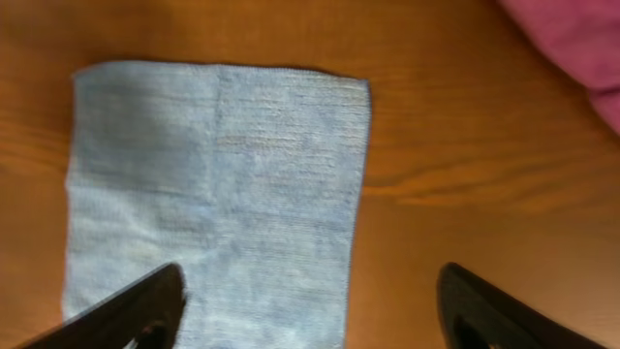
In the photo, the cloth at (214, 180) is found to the left of the gripper.
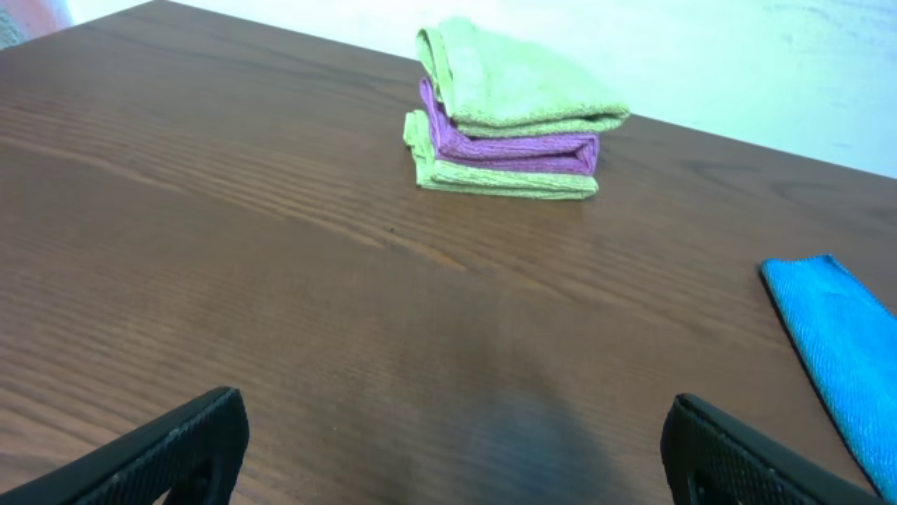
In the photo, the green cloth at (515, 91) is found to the right of the gripper.
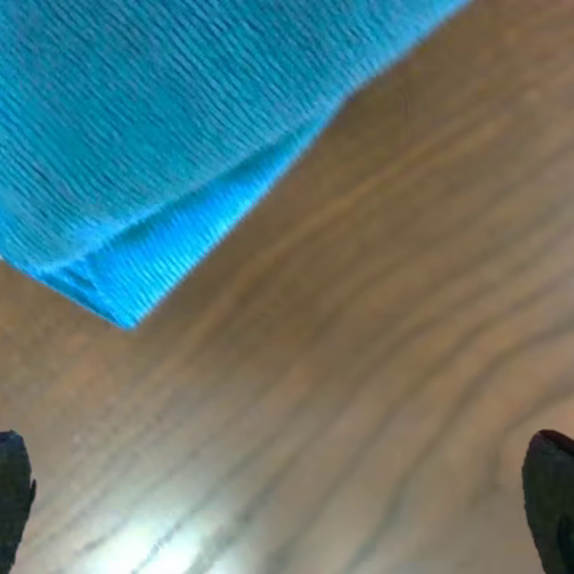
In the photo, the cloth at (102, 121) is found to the left of the gripper.
